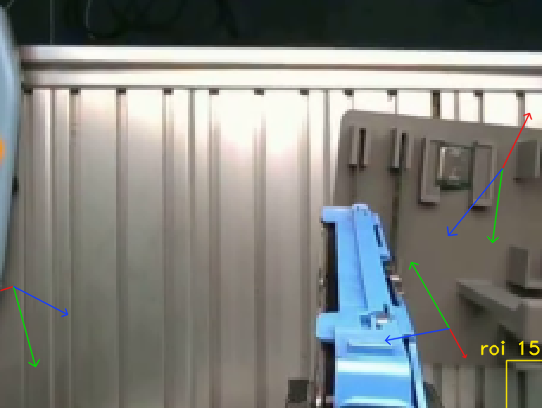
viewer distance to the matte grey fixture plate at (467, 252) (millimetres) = 481
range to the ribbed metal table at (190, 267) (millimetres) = 496
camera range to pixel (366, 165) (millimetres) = 461
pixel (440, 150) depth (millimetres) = 467
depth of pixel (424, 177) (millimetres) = 469
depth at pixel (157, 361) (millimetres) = 499
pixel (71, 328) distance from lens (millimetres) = 500
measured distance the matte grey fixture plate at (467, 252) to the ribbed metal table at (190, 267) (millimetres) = 247
